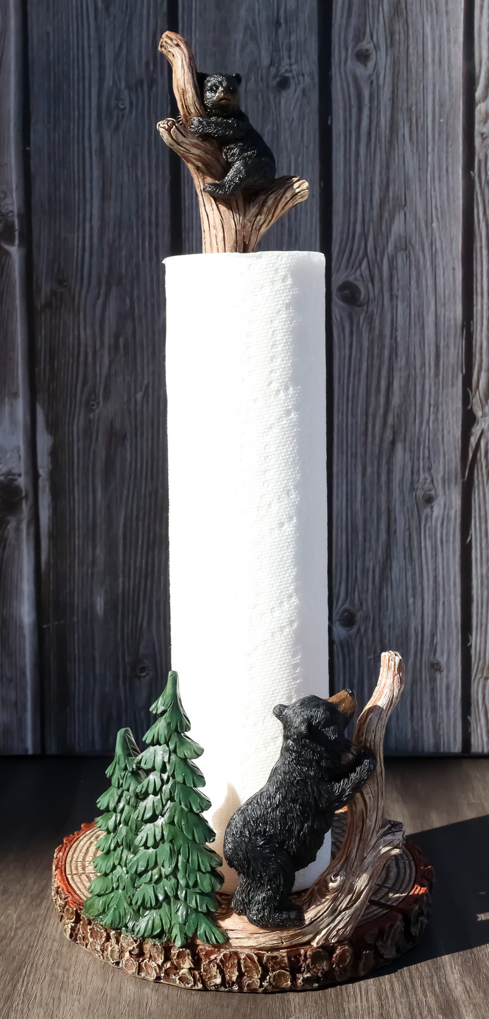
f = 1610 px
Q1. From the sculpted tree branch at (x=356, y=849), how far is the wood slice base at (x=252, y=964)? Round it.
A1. My estimate is 7 centimeters.

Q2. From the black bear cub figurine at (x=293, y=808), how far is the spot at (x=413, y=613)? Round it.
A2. My estimate is 26 centimeters.

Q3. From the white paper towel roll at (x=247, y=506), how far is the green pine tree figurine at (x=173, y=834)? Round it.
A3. My estimate is 14 centimeters.

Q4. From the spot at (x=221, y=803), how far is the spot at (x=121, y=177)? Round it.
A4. My estimate is 36 centimeters.

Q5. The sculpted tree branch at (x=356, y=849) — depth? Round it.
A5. Its depth is about 69 centimeters.

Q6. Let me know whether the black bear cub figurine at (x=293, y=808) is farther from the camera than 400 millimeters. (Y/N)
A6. Y

